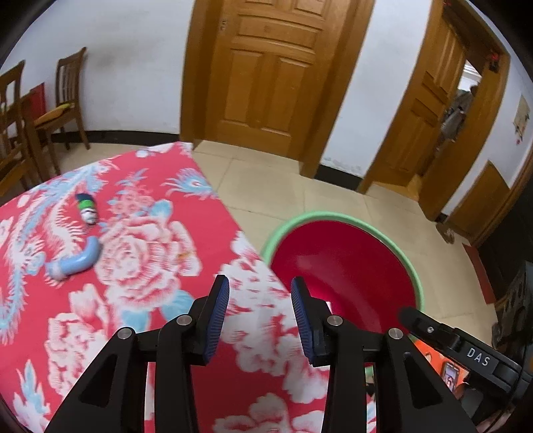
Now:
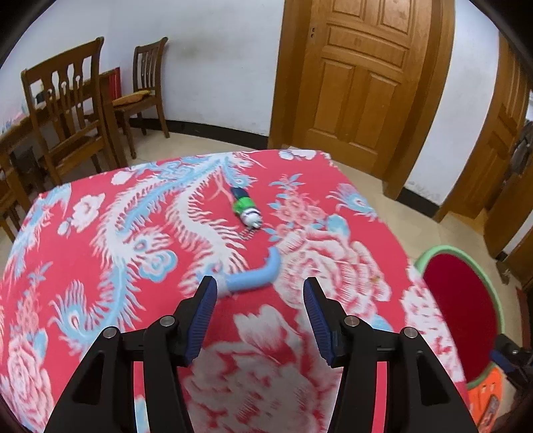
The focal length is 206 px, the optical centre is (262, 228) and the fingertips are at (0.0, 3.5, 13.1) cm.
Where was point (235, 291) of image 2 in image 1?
[70, 274]
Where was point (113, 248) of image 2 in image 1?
[14, 257]
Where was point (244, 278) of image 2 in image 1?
[68, 264]
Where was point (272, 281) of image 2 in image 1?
[93, 264]
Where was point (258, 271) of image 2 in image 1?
[79, 256]
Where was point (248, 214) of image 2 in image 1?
[83, 213]
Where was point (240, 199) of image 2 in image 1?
[81, 202]
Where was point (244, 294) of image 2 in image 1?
[76, 276]
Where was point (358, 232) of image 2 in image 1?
[182, 213]
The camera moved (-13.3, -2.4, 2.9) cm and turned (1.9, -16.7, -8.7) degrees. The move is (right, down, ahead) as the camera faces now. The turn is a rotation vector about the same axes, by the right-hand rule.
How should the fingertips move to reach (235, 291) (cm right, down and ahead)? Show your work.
Same point in image 1: (70, 274)
Lens distortion: too large to triangulate
Estimated depth ~ 15.4 cm
Right of the camera ~ -2.1 cm
Down from the camera ~ 4.9 cm
Offset = (right, down, depth) - fingertips = (-2.1, 4.9, 15.4) - (0.0, 3.5, 13.1) = (-2.1, 1.4, 2.3) cm
Would closing now pinch that exact spot? no
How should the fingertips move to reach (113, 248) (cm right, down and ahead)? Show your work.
Same point in image 1: (14, 257)
Lens distortion: too large to triangulate
Estimated depth ~ 17.3 cm
Right of the camera ~ -15.5 cm
Down from the camera ~ 2.2 cm
Offset = (right, down, depth) - fingertips = (-15.5, 2.2, 17.3) - (0.0, 3.5, 13.1) = (-15.5, -1.3, 4.2) cm
Would closing now pinch that exact spot? no
